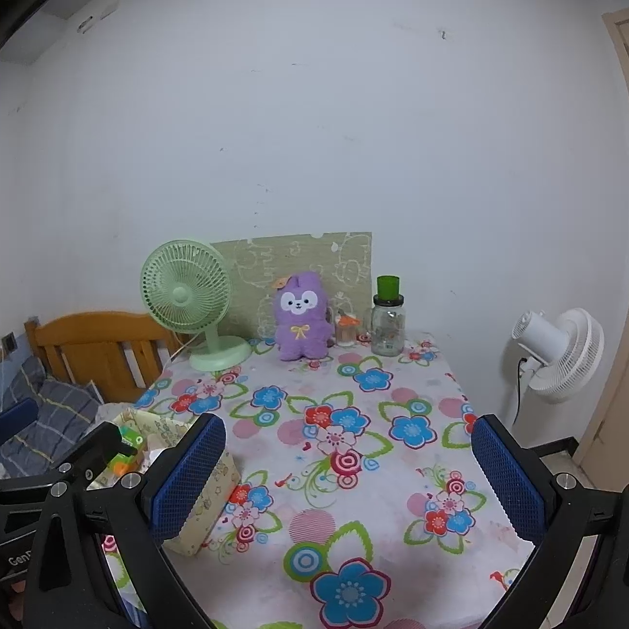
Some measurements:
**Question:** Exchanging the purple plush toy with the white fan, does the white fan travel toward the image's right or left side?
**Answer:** left

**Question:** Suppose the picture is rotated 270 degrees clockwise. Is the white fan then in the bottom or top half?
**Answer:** top

